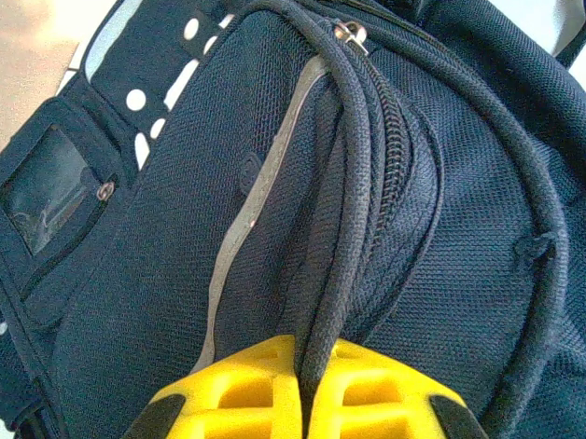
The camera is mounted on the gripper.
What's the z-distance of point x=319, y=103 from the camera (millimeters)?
107 millimetres.
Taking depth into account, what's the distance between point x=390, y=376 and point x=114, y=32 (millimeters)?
324 millimetres.
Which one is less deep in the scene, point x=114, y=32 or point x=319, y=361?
Point x=319, y=361.
